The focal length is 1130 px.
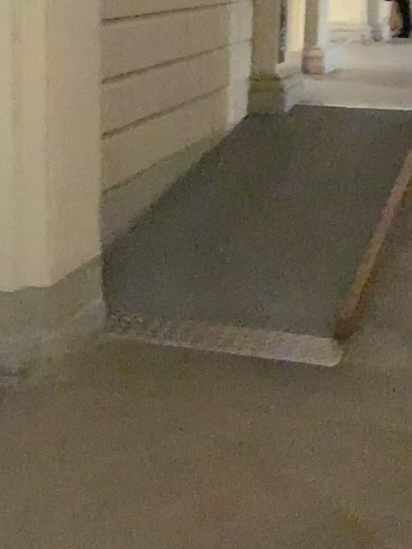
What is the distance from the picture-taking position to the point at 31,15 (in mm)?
3741

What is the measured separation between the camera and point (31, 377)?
4.03 metres

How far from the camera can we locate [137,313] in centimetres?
469

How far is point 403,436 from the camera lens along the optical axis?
3.73m

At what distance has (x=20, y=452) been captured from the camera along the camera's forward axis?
137 inches

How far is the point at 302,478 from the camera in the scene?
3410mm

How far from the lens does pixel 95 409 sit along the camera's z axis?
384 centimetres
